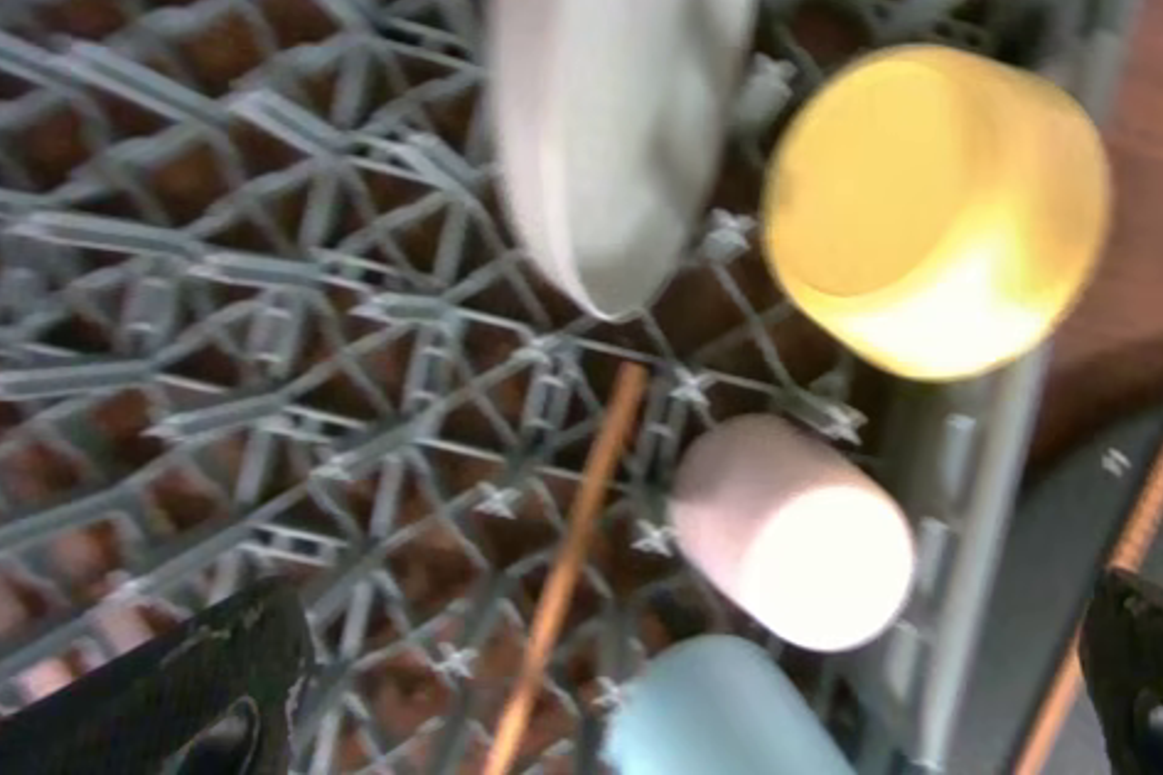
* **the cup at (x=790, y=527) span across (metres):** 0.058
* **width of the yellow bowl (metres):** 0.115
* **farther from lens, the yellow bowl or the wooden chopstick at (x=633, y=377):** wooden chopstick
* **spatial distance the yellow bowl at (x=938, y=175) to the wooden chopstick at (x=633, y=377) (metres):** 0.149
